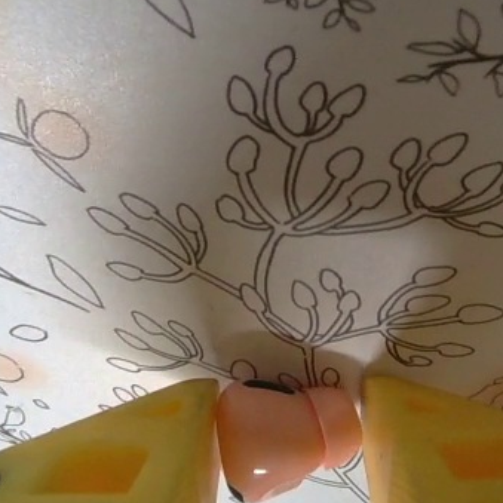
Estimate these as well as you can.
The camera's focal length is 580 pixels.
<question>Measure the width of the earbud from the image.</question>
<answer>2.2 cm</answer>
